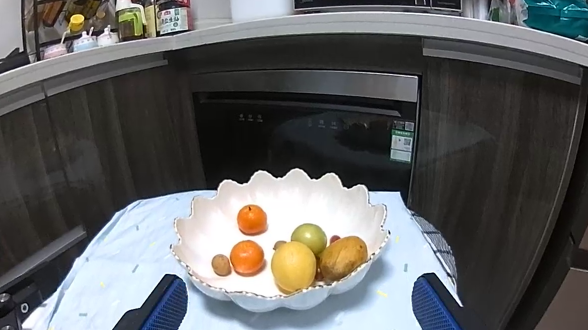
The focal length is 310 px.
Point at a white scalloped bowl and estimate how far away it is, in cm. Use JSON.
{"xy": [213, 215], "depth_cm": 46.8}
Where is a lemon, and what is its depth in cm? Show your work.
Pixel: (292, 265)
Opposite edges: (272, 271), (316, 260)
Span in the image = sqrt((316 - 272)^2 + (271 - 260)^2) = 45 px
Actual span: about 5.3 cm
Depth = focal length * actual span / span in the image = 310 * 5.3 / 45 = 36.5 cm
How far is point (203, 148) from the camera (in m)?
0.863
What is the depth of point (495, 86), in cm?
44.7
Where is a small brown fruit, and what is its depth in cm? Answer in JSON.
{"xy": [219, 263], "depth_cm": 38.3}
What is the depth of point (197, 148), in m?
0.873
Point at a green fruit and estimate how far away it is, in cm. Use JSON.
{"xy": [309, 239], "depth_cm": 39.5}
